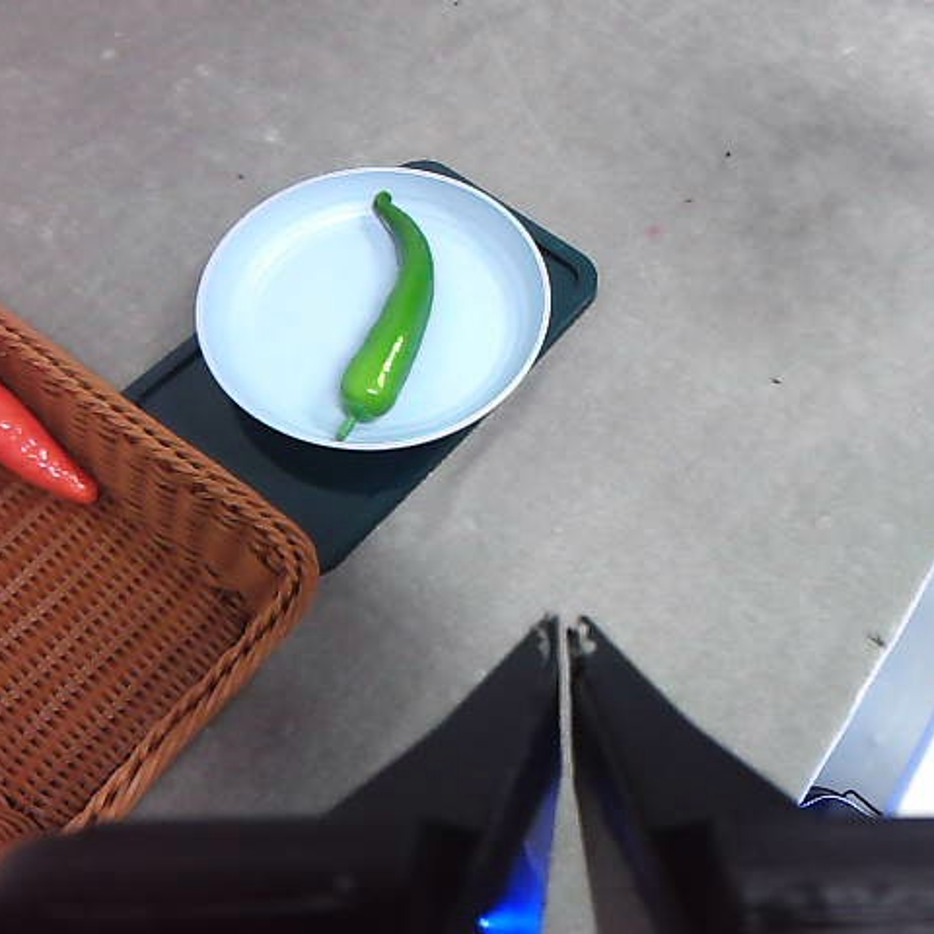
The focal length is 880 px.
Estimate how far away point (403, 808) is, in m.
0.079
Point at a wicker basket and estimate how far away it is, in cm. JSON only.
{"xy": [98, 627], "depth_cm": 43.4}
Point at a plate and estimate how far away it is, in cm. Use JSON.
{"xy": [298, 281], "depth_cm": 54.4}
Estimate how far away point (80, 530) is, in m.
0.456
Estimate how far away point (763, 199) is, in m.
0.594
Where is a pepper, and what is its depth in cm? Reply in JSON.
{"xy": [380, 368], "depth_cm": 49.0}
